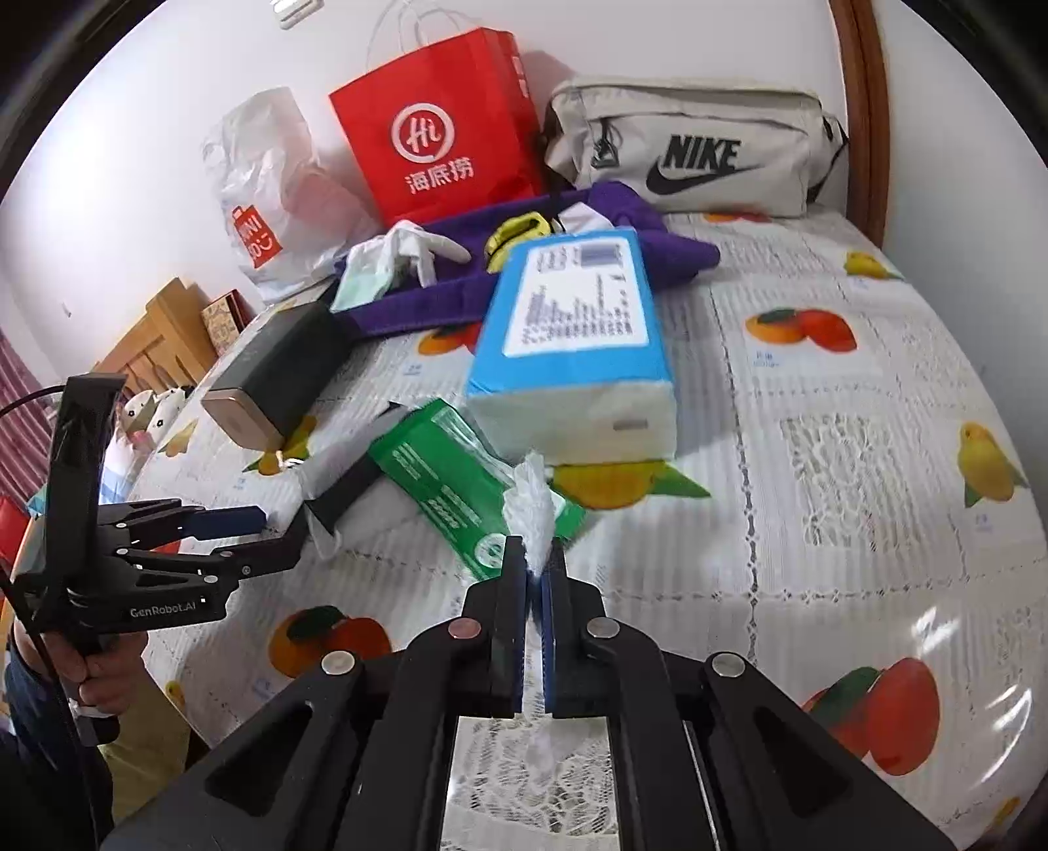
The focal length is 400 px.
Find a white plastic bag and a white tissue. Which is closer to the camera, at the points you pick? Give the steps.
White plastic bag: at (289, 217), depth: about 40.2 cm
White tissue: at (529, 515), depth: about 12.8 cm
Depths: 12.8 < 40.2
Closer to the camera: white tissue
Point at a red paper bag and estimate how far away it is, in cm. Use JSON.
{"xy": [442, 125], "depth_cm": 36.4}
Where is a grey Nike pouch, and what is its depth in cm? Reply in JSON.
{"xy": [689, 146], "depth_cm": 32.3}
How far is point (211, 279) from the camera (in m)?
0.708
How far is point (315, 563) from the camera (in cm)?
19.7
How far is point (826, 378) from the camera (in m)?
0.191
